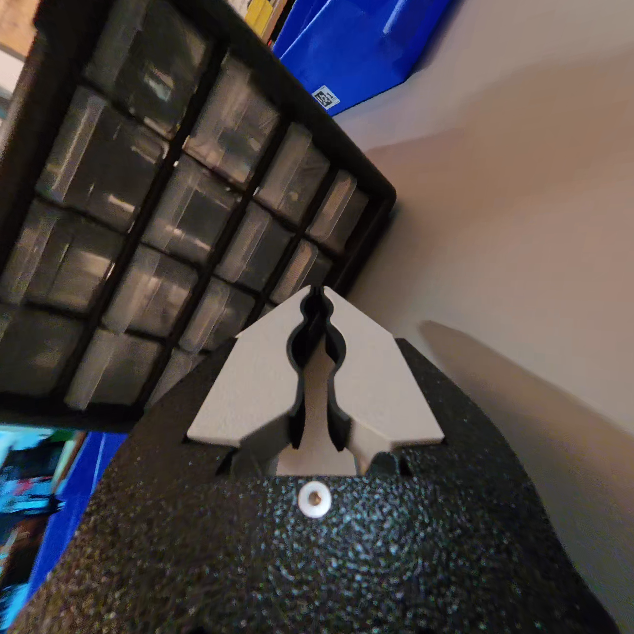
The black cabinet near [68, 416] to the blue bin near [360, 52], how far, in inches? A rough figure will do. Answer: 16 inches
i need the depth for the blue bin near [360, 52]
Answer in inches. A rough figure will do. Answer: 11 inches
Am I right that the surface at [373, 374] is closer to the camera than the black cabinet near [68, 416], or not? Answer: yep
